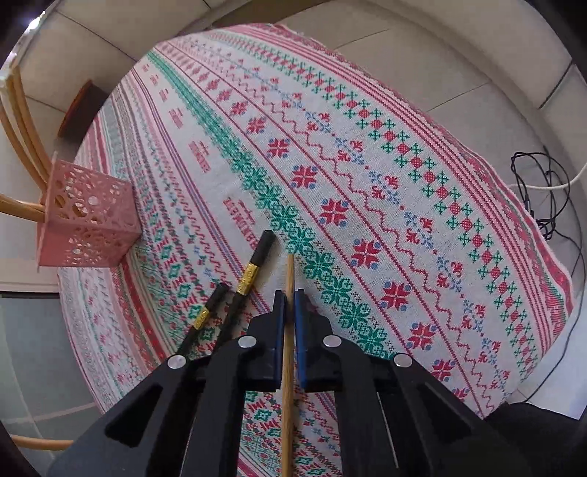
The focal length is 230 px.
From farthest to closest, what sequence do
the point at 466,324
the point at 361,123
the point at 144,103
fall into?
the point at 144,103
the point at 361,123
the point at 466,324

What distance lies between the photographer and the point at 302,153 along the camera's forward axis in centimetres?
13.2

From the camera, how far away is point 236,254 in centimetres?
14.1

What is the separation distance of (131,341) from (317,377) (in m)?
0.22

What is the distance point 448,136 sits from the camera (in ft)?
0.35

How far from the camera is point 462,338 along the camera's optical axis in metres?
0.09

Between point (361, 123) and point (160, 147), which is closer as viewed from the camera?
point (361, 123)

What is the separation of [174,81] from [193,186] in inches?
6.79

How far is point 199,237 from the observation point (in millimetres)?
153

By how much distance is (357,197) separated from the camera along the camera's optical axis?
11.9cm

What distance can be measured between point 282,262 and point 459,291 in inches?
4.05

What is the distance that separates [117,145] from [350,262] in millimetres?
327

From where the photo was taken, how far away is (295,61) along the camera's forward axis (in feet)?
0.46

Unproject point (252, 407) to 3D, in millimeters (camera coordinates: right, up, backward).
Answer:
(-26, -117, -128)

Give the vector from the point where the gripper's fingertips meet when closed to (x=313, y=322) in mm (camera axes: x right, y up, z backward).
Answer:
(9, 3, 39)

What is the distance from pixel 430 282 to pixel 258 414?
141 millimetres

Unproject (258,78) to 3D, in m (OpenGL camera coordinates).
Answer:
(-0.027, 0.138, -0.152)

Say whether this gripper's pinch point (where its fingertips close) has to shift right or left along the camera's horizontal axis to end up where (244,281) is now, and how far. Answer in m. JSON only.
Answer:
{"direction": "left", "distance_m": 0.028}

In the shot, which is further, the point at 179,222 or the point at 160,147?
the point at 160,147

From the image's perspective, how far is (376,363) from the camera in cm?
7.0

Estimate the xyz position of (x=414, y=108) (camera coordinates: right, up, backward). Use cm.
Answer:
(8.2, 8.9, -11.4)

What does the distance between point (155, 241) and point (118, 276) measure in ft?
0.27

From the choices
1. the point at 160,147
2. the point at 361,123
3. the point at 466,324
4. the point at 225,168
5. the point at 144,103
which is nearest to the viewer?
the point at 466,324

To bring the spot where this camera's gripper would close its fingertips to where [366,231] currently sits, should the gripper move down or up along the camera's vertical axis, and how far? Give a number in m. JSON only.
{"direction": "up", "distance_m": 0.042}

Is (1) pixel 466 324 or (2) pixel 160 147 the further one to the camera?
(2) pixel 160 147

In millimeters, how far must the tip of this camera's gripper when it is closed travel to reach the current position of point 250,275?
30

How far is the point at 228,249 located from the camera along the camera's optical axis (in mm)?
144
